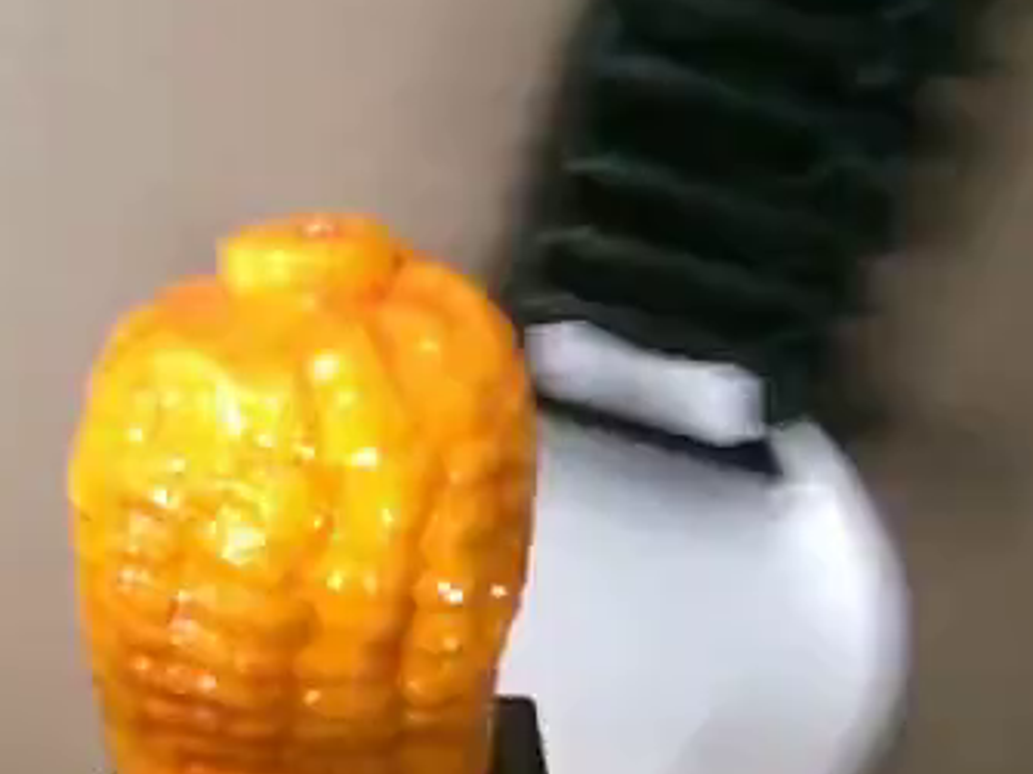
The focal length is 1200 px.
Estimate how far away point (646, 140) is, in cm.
39.9
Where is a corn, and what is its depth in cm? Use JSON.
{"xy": [306, 572], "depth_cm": 11.3}
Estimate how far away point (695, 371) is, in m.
0.42
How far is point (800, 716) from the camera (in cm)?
36.9
